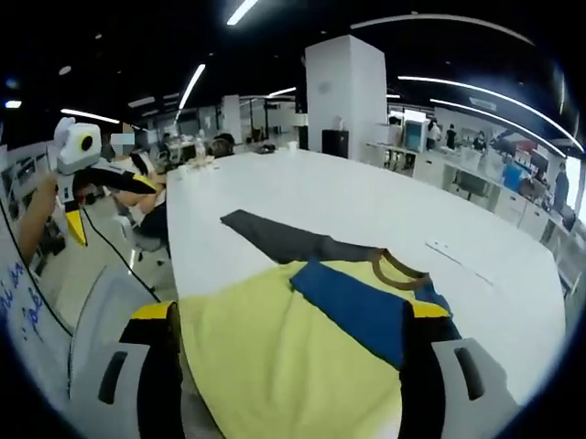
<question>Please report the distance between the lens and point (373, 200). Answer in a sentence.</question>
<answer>Point (373, 200) sits 680 millimeters from the camera.</answer>
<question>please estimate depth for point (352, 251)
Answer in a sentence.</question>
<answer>Point (352, 251) has a depth from the camera of 427 millimeters.</answer>
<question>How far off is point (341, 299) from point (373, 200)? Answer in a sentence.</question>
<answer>Point (373, 200) and point (341, 299) sit about 479 millimeters from each other.</answer>
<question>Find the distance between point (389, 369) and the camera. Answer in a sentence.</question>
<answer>The camera sees point (389, 369) at a depth of 185 millimeters.</answer>
